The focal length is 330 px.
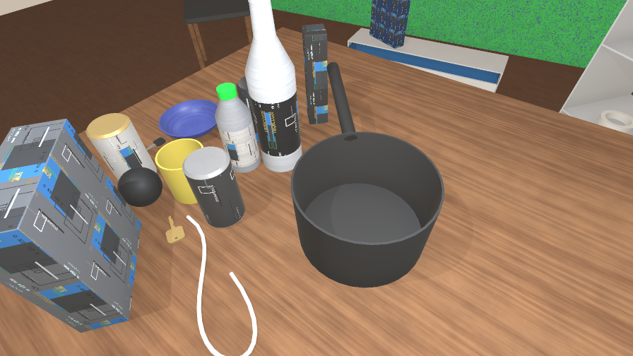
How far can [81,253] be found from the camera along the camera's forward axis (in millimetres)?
362

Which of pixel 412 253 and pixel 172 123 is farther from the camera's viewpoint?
pixel 172 123

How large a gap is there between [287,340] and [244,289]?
3.63 inches

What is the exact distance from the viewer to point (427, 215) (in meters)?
0.481

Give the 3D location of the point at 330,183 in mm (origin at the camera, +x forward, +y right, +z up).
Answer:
(566, 24, -9)

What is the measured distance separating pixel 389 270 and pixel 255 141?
1.054 feet

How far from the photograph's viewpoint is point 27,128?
377mm

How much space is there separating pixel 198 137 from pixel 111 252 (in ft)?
0.977

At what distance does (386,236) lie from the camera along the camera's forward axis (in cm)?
50.5

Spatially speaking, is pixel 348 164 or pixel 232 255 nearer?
pixel 232 255

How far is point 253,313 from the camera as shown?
1.413 feet

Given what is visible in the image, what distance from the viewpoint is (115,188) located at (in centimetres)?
47.6

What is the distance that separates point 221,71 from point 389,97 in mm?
445

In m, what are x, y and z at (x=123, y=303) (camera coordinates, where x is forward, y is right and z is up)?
(0.429, -0.251, -0.163)

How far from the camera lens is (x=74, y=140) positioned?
39.6 cm

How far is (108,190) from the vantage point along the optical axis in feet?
1.488

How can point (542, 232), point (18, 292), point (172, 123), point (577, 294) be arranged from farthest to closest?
1. point (172, 123)
2. point (542, 232)
3. point (577, 294)
4. point (18, 292)
